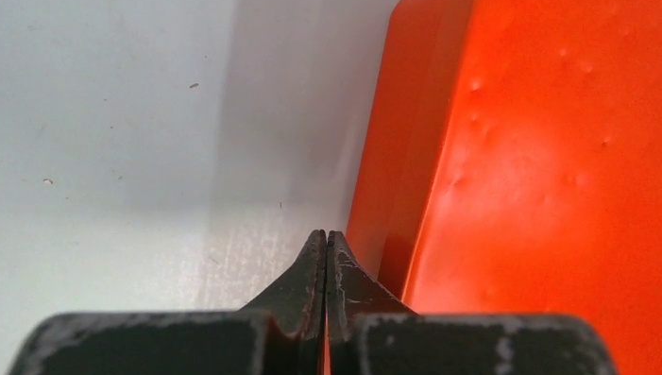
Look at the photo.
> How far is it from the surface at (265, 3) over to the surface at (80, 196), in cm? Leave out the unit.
9.6
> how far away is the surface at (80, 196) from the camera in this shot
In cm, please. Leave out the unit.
14.5
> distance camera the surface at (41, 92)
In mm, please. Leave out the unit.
133
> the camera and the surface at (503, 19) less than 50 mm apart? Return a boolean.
False
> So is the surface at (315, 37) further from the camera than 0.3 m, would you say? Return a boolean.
False
